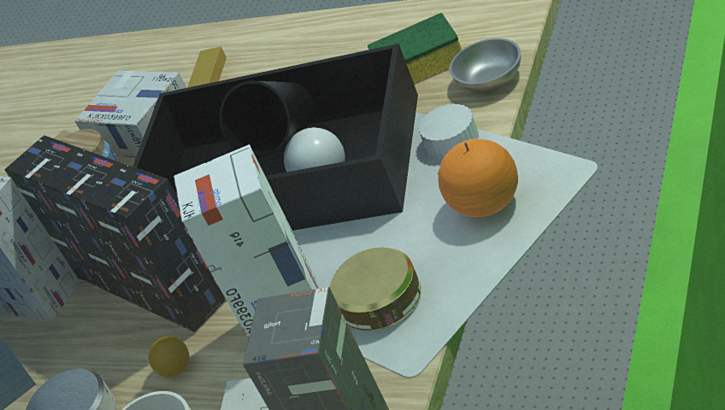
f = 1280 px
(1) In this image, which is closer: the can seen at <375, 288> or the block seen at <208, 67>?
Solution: can
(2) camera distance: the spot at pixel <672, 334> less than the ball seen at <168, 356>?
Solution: Yes
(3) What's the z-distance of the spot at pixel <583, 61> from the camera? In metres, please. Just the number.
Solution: 2.90
